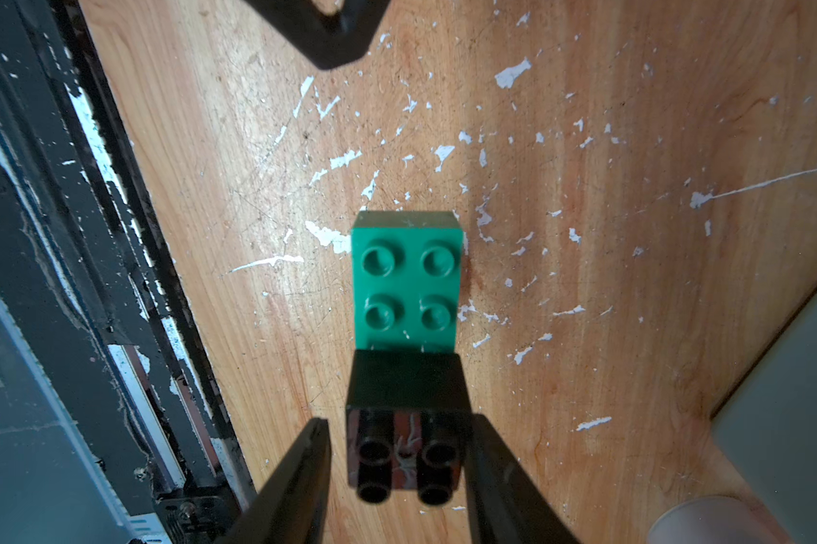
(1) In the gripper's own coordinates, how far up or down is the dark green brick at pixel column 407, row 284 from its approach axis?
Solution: Move 1.4 in up.
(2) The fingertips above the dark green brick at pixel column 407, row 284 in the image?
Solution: No.
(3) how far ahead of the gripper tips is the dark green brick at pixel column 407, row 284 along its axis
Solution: Still 0.8 in.
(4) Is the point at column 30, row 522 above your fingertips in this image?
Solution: No.
